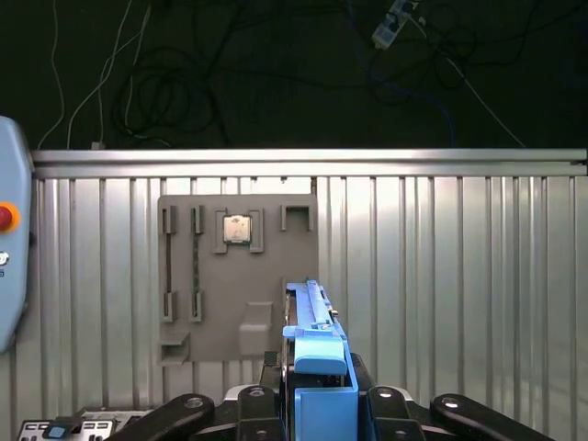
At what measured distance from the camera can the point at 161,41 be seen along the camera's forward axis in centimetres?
128.6

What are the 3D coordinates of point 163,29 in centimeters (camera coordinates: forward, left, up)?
(128.5, 46.8, 69.8)

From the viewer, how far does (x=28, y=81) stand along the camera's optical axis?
1.284 metres

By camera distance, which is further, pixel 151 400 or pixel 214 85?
pixel 214 85

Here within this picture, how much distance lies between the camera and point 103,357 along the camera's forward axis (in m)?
0.479

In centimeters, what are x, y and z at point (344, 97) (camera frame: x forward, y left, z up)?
(131.0, -18.1, 46.0)

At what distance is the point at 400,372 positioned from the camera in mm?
489

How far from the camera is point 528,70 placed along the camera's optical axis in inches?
52.43

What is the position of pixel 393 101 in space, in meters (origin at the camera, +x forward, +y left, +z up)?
(1.318, -0.363, 0.451)

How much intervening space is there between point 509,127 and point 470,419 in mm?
1507

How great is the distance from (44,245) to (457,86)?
4.497ft

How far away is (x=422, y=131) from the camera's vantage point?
1.325 meters

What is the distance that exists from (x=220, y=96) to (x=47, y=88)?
619 mm

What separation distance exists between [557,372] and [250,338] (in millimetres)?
446

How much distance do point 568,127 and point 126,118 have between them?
5.321ft

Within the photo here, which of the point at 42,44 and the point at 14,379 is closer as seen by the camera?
the point at 14,379

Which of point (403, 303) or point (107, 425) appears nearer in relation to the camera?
point (107, 425)

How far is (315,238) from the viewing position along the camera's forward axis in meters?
0.479

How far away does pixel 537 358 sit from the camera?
1.627 ft

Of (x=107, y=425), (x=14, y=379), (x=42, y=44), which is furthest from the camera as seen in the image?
(x=42, y=44)

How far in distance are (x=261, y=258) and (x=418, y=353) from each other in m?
0.249

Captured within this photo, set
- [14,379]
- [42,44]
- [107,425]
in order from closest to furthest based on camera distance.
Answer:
1. [107,425]
2. [14,379]
3. [42,44]

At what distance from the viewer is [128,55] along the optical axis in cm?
128.6
